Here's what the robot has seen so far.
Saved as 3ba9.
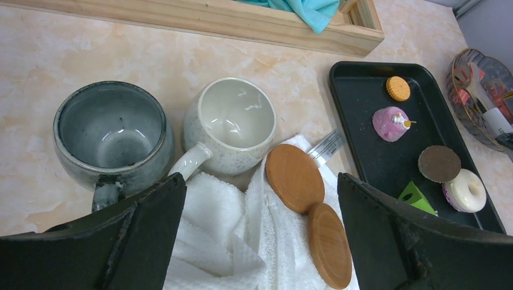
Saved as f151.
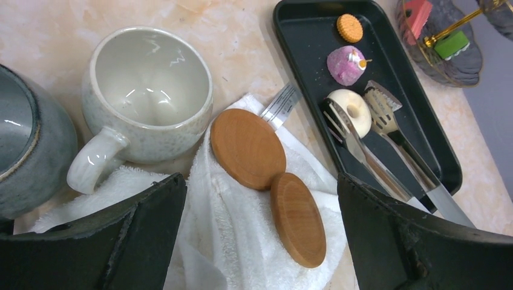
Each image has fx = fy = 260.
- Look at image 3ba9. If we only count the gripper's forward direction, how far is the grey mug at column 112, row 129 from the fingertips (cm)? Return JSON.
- {"answer_cm": 10.8}
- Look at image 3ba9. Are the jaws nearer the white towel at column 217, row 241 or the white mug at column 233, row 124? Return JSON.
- {"answer": "white towel"}
